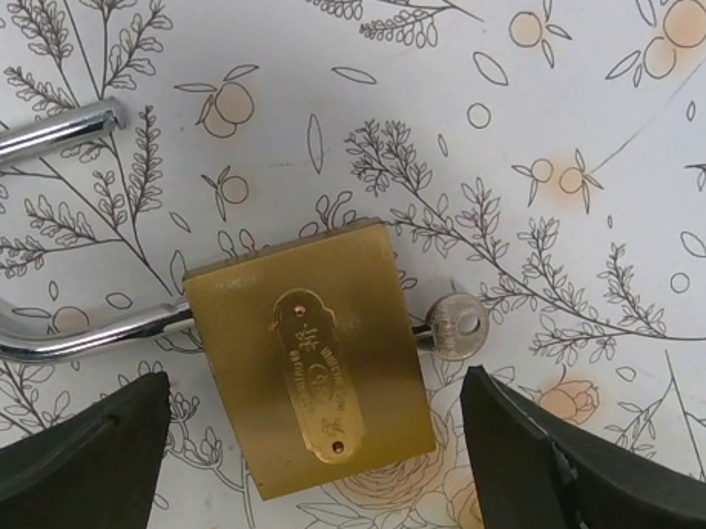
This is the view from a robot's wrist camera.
<question>What's the camera depth reading for the surface at column 109, row 491, in cm? Round it.</question>
<answer>10 centimetres</answer>
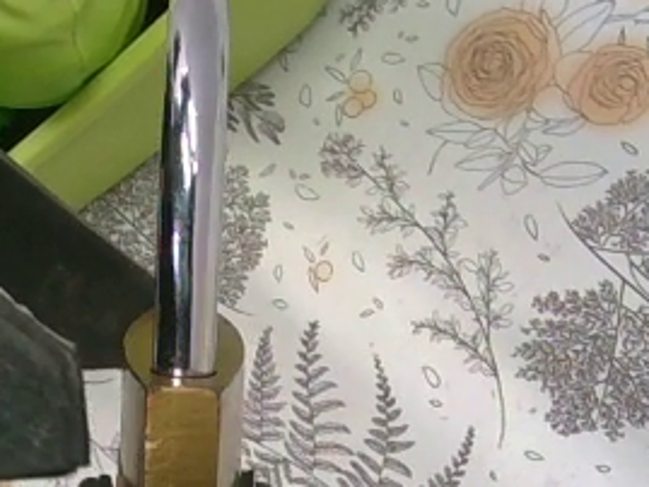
<question>What's the camera depth reading for the surface at column 201, row 266, in cm? Round it.</question>
<answer>11 centimetres</answer>
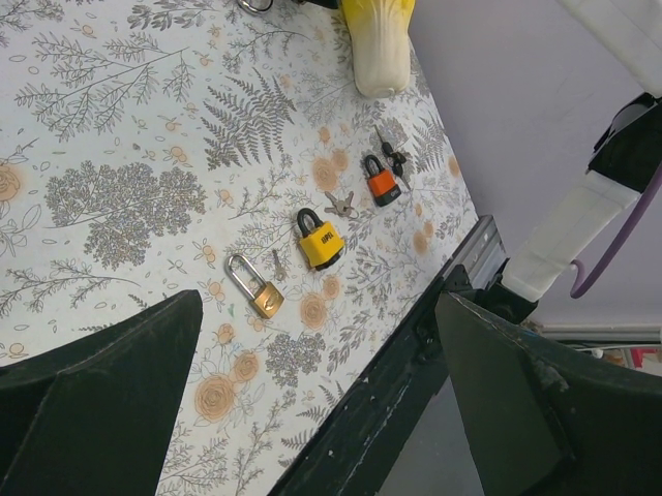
<question>What's the camera depth reading for the surface at column 658, row 274, in cm? Round it.</question>
<answer>72 centimetres</answer>
